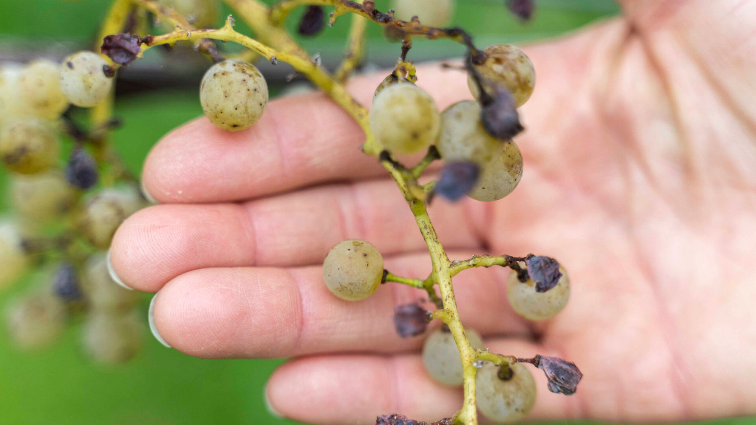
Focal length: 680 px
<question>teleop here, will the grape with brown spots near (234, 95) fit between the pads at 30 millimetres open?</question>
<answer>yes</answer>
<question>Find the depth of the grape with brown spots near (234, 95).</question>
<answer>141 millimetres</answer>
